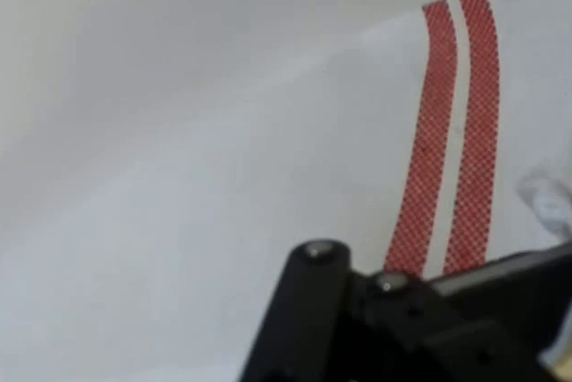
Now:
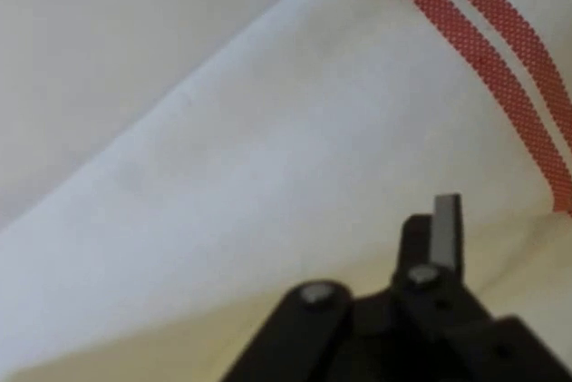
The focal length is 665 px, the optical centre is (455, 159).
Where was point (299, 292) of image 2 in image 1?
on the gripper
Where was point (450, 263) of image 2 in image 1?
on the gripper
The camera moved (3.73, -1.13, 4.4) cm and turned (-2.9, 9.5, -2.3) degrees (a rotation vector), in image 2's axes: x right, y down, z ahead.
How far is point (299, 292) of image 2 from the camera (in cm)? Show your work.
Match in image 1: it moves with the camera, so can't triangulate
Depth by eye: about 11.4 cm
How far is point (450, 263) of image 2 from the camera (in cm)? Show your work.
Match in image 1: it moves with the camera, so can't triangulate
Depth by eye: about 13.0 cm
